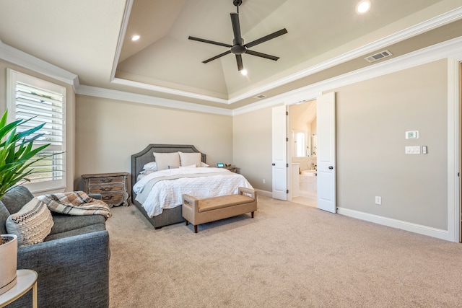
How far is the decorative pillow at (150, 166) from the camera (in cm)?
482.0
